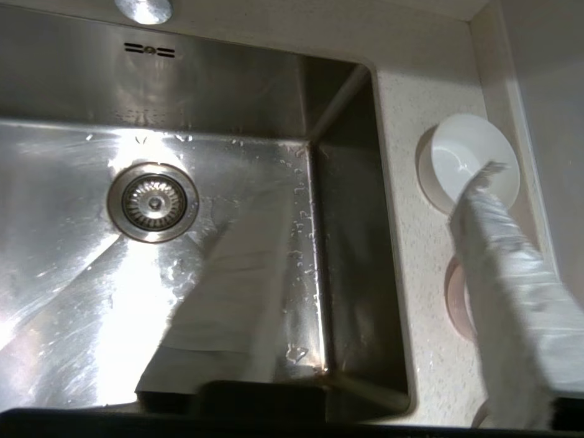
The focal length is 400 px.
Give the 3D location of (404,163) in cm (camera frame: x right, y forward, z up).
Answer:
(12.9, 45.2, 6.4)

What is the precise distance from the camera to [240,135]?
60.8 cm

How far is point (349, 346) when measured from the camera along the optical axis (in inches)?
20.62

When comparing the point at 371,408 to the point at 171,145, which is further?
the point at 171,145

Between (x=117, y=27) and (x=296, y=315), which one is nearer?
(x=117, y=27)

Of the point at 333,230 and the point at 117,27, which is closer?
the point at 117,27

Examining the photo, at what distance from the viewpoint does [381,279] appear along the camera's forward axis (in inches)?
17.64

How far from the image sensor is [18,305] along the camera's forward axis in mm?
506

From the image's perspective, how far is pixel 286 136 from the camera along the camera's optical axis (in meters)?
0.618

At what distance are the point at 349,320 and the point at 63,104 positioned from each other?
1.447 ft

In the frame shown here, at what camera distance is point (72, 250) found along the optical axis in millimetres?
536

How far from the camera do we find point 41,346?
50.1cm

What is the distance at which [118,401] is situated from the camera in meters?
0.506

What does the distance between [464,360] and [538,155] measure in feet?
0.877

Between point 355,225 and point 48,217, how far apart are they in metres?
0.384

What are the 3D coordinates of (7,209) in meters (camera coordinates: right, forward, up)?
(-0.343, 0.526, 0.011)

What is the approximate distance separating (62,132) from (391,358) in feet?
1.645
